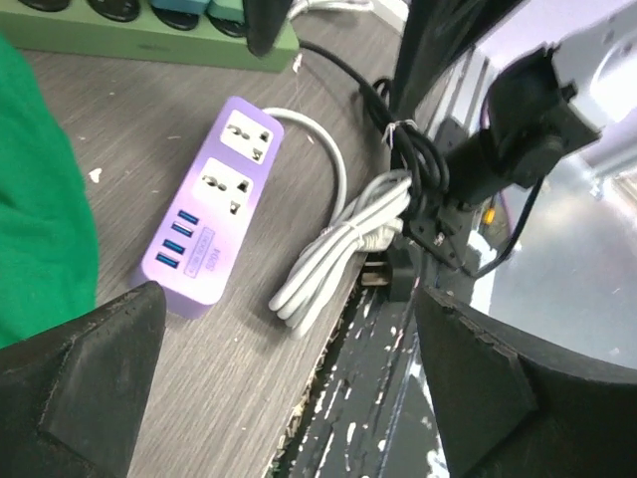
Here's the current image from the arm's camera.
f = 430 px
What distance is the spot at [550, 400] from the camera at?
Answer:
7.2 centimetres.
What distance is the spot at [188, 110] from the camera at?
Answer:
32.2 centimetres.
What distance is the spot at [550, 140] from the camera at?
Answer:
33.6 centimetres.
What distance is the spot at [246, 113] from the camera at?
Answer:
31.2 centimetres.
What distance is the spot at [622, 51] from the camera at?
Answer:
30.1 centimetres.
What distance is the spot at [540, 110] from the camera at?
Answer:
33.2 centimetres.
